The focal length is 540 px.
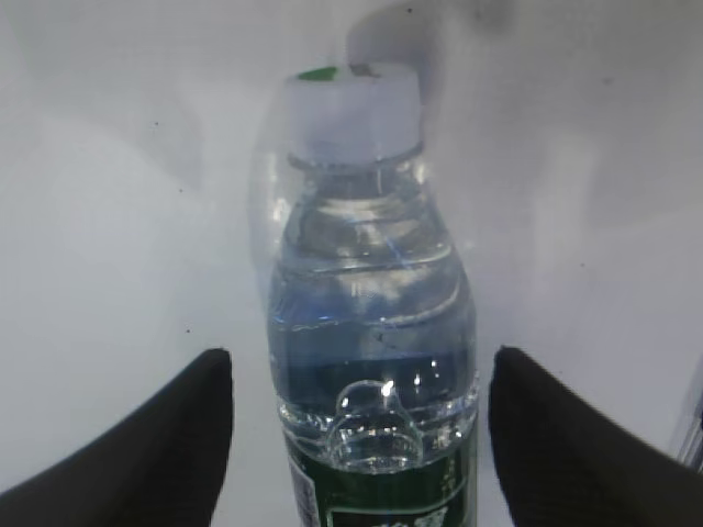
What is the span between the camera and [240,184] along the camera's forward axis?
0.550 feet

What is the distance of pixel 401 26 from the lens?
146mm

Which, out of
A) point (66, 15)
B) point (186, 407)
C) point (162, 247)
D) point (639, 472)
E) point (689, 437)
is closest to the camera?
point (639, 472)

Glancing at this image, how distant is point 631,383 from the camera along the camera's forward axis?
7.68 inches

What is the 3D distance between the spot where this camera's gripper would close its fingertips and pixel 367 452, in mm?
31

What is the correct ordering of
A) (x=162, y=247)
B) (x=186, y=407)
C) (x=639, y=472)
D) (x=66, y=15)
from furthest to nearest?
(x=162, y=247) > (x=66, y=15) > (x=186, y=407) > (x=639, y=472)

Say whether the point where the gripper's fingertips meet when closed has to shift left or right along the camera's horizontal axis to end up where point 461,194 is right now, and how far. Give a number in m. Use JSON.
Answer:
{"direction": "right", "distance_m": 0.031}

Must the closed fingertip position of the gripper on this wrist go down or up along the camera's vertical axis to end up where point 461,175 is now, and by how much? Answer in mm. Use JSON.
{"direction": "up", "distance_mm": 53}

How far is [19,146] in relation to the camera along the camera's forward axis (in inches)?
6.52

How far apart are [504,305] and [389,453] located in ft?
0.224

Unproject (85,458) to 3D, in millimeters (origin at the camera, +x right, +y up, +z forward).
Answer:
(-38, -30, 78)

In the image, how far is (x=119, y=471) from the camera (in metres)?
0.074

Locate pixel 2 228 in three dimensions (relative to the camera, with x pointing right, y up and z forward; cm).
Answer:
(-11.4, 0.6, 17.8)

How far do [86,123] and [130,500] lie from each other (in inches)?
4.92

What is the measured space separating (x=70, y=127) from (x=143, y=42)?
3.6 centimetres

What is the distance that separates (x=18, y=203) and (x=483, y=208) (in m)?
0.148

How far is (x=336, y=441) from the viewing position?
0.144m

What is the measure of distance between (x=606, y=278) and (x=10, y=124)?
191mm

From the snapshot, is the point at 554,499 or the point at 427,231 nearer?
the point at 554,499

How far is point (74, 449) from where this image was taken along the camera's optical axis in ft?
0.726

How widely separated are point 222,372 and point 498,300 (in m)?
0.105

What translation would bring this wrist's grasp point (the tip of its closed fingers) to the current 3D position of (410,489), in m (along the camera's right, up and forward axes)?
(0.013, -0.033, 0.023)

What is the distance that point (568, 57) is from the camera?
0.148m

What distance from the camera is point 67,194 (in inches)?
6.76

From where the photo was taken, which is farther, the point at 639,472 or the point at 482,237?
the point at 482,237

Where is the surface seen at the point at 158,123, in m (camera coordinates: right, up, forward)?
(-0.057, 0.036, 0.160)

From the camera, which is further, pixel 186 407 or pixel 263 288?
pixel 263 288
